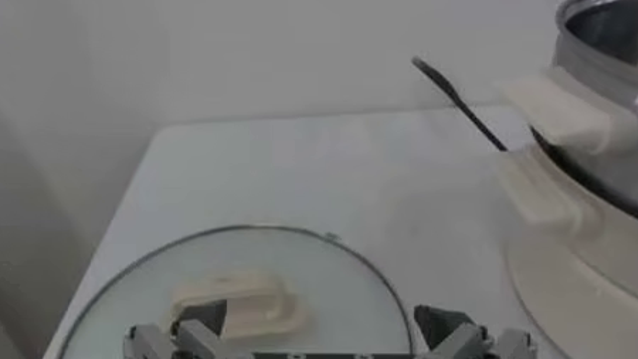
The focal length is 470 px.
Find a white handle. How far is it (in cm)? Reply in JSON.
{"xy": [583, 121], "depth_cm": 25.3}
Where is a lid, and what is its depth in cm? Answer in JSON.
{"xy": [356, 322], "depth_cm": 38.6}
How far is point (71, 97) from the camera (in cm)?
65.9
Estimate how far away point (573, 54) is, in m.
0.283
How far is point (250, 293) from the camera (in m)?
0.329
